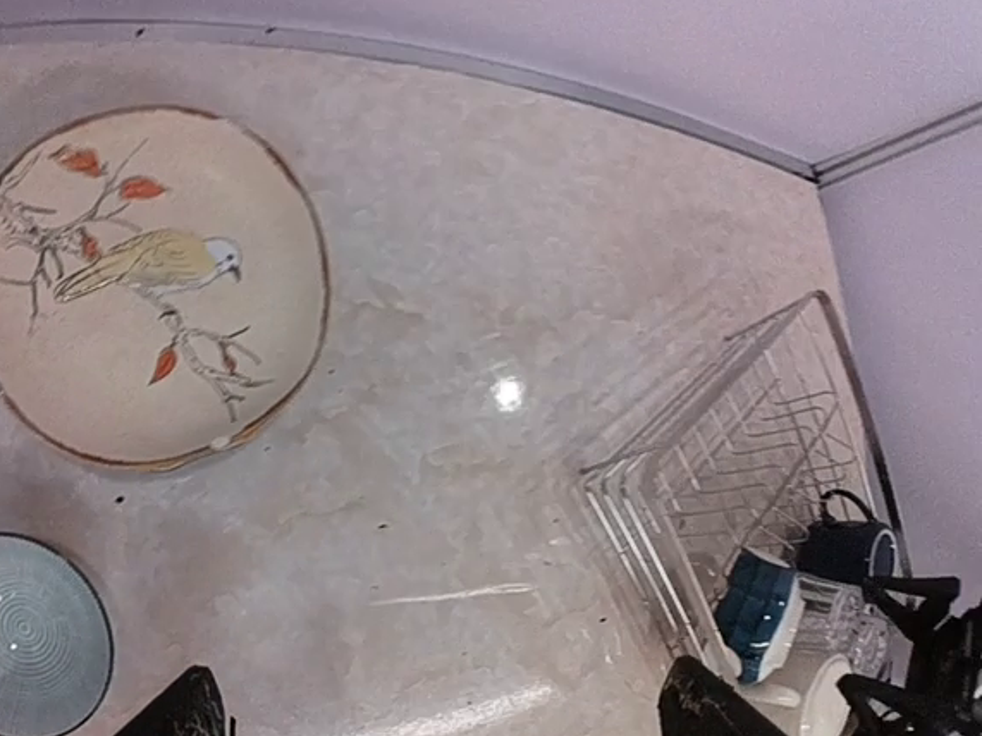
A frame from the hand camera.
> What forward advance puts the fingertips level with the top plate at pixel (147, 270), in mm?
232 millimeters ahead.
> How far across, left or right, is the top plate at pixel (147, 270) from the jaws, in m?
Close to 0.152 meters left.
